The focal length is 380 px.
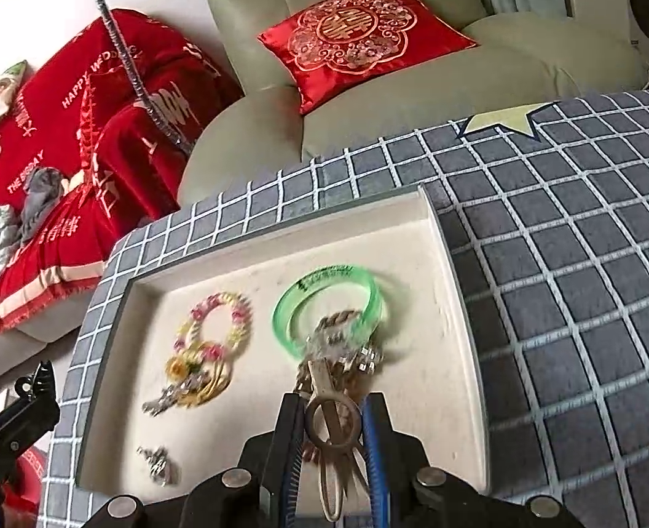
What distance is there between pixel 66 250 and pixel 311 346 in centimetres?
105.4

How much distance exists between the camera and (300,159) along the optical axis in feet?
2.031

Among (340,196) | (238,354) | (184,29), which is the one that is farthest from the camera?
(184,29)

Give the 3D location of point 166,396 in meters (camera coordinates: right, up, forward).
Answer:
(-0.124, -0.100, 0.265)

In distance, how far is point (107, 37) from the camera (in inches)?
42.85

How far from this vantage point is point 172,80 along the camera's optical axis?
1066 mm

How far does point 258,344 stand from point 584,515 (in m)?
0.240

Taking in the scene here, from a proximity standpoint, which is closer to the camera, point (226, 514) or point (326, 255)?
point (226, 514)

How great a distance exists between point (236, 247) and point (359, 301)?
0.122m

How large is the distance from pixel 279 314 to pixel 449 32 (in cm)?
78.6

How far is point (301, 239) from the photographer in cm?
31.1

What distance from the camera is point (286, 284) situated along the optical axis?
30.1 cm

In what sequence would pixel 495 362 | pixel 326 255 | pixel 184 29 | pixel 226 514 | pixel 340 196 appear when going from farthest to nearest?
1. pixel 184 29
2. pixel 340 196
3. pixel 326 255
4. pixel 495 362
5. pixel 226 514

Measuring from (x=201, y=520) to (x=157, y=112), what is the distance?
0.907m

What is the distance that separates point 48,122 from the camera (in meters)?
1.200

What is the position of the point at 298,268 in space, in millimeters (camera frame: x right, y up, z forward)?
(-21, -4, 306)

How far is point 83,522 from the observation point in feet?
0.738

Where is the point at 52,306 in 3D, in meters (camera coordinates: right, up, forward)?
(-0.943, -0.116, 1.060)

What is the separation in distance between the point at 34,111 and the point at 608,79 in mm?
1891

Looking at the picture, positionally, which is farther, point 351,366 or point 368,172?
point 368,172

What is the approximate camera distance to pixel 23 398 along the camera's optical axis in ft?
0.526

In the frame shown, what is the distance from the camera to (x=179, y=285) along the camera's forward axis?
0.352 m

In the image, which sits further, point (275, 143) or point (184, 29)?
point (184, 29)
